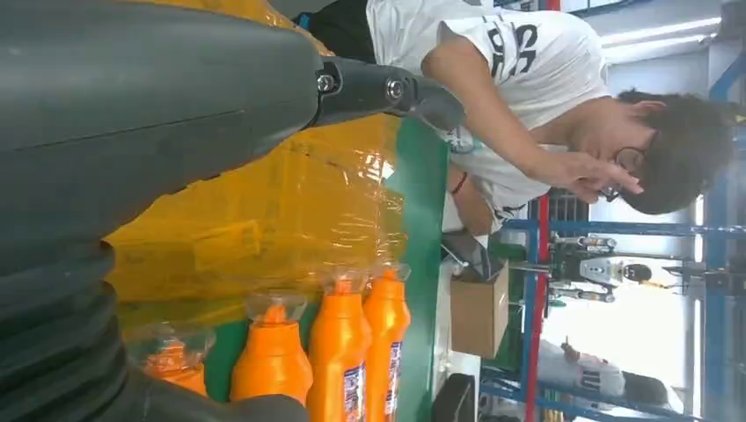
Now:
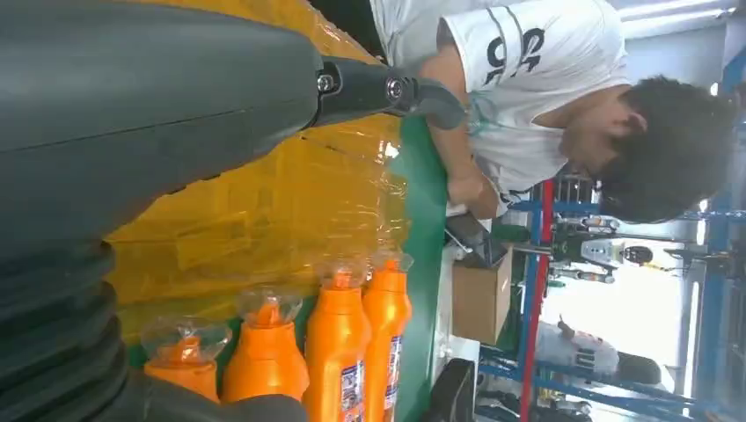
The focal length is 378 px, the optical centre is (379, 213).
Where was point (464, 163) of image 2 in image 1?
[459, 180]
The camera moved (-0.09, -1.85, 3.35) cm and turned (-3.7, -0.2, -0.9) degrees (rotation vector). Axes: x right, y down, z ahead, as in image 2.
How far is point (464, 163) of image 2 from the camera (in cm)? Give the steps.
Same point in image 1: (459, 180)
Lens distortion: small
Without the rotation = (459, 180) rotated by (3.7, 0.2, 0.9) degrees = (462, 156)
Shift in y = 156 - 163 = -7 px, too small to triangulate
Estimated depth: about 87.0 cm
